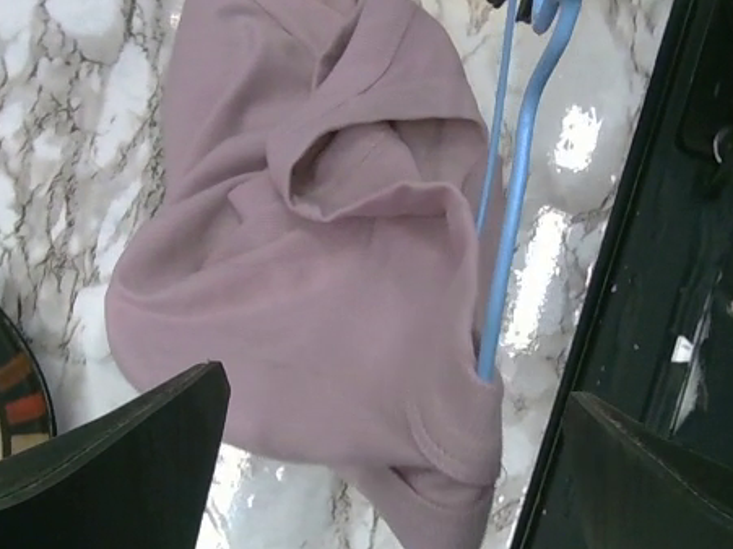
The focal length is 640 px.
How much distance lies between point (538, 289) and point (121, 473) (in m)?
0.302

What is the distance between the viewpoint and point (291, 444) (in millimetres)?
295

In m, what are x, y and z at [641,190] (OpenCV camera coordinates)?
(0.167, -0.051, 0.380)

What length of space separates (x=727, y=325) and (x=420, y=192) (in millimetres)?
214

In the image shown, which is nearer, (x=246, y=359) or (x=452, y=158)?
(x=246, y=359)

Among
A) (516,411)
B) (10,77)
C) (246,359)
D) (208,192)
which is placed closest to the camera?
(246,359)

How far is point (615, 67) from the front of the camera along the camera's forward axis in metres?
0.393

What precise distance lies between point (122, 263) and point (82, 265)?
6.2cm

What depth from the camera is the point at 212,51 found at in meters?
0.359

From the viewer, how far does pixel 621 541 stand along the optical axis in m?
0.100

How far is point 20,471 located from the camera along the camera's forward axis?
0.097 m

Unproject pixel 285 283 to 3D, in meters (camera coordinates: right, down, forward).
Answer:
(-0.039, 0.005, 0.317)

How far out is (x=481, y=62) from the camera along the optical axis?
391 millimetres

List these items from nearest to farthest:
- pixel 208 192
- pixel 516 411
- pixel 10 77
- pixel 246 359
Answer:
pixel 246 359, pixel 208 192, pixel 516 411, pixel 10 77

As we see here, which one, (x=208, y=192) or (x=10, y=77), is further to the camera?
(x=10, y=77)

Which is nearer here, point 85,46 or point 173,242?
point 173,242

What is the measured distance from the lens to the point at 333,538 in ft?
1.128

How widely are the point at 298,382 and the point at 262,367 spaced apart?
19mm

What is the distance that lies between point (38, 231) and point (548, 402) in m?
0.304

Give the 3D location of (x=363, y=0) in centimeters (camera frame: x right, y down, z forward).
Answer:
(-0.1, -15.6, 37.6)

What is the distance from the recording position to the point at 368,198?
1.008 ft

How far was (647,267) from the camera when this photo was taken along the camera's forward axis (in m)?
0.372

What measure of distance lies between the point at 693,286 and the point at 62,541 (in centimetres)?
37.2
